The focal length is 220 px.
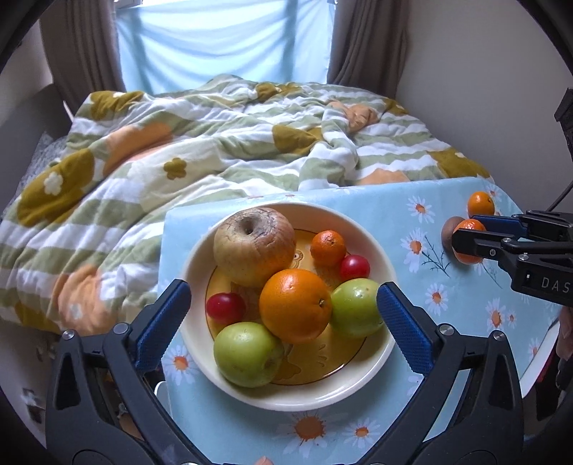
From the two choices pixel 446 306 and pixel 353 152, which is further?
pixel 353 152

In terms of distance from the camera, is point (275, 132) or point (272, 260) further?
point (275, 132)

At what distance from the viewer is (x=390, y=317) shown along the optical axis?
9.1 centimetres

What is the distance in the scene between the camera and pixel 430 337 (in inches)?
2.37

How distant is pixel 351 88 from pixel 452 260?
117.9cm

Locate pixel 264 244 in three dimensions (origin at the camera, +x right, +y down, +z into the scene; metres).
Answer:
(-0.016, 0.020, 0.164)

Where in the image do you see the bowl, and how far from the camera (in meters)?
[347,384], 0.132 meters

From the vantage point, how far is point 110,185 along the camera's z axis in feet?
1.503

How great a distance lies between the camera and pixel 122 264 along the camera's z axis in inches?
14.77

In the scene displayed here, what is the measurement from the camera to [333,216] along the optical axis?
0.753 ft

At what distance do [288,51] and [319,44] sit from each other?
21.6 centimetres

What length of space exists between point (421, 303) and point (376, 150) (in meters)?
0.636

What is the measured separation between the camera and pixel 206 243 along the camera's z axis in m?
0.201

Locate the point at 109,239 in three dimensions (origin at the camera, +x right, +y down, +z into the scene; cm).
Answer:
(-44.8, 5.2, 42.9)

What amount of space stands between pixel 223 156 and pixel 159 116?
0.280 m

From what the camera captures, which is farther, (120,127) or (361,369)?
(120,127)

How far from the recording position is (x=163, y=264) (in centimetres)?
21.8

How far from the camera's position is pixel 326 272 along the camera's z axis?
8.60 inches
